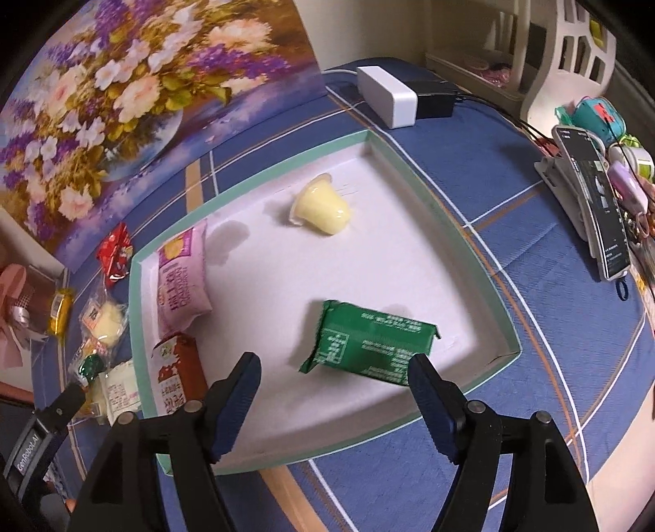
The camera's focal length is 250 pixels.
(1) How far back from the lens is point (236, 237)?
Solution: 8.9 in
(2) Given point (267, 359) and point (148, 276), return the one closer to the camera.
Solution: point (267, 359)
(3) Point (391, 237) and point (475, 414): which is further from the camera?
Solution: point (391, 237)
(4) Could you estimate how far point (246, 208) is from the camera?
Solution: 9.2 in
(5) Give the depth of point (323, 323) relative to the camera.
Solution: 6.2 in
(6) What's the as-the-crow-flies distance from point (246, 208) to point (323, 323)?
Solution: 6.0 in
